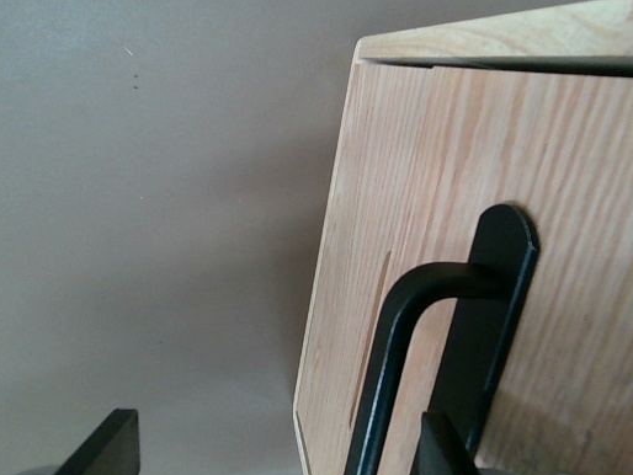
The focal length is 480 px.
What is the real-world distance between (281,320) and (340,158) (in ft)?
0.50

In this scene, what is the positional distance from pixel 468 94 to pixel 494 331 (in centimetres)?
8.7

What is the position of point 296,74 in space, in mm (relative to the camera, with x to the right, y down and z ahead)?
(-15, -119, 349)

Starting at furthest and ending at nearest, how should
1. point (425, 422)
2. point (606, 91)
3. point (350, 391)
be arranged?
1. point (350, 391)
2. point (425, 422)
3. point (606, 91)

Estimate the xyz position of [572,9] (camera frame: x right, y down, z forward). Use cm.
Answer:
(7.0, -6.2, 13.1)

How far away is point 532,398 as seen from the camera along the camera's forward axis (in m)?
0.13

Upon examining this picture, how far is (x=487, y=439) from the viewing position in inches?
5.88

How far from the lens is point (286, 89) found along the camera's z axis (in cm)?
35.1

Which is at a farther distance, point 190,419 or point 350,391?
point 190,419

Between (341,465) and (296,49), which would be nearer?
(341,465)

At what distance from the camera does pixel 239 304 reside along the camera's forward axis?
1.328 feet

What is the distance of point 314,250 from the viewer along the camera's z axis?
401 millimetres

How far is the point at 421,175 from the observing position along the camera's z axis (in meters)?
0.21

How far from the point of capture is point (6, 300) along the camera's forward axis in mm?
363

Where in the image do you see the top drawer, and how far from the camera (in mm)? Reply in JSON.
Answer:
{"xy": [554, 260], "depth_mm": 127}

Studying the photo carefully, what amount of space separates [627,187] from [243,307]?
1.097ft

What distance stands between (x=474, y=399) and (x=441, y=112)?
0.11 metres

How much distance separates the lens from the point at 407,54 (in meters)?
0.25
